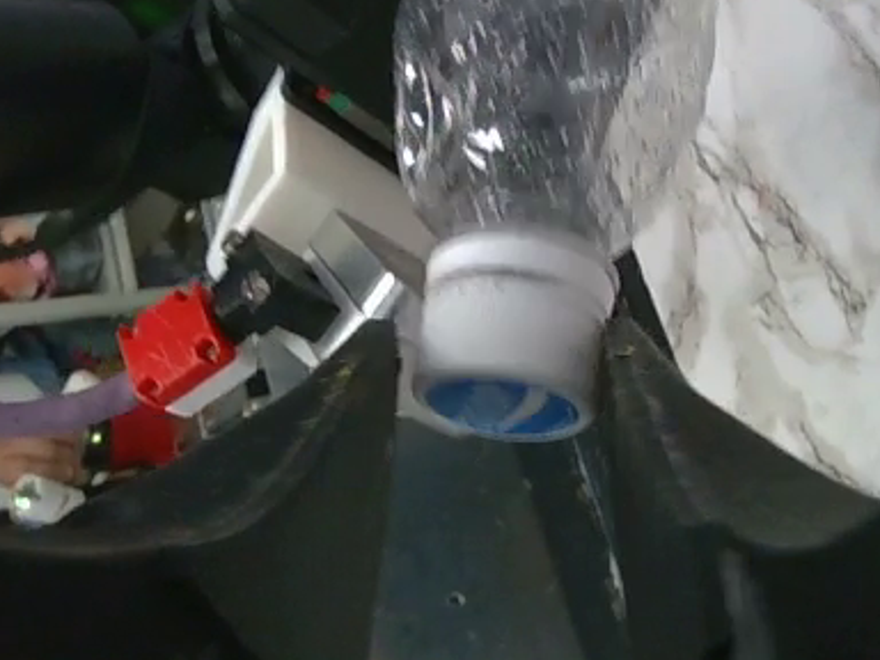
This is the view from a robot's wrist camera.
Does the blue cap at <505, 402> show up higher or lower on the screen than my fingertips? lower
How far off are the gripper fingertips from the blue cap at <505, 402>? approximately 1.4 cm
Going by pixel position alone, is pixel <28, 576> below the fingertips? yes
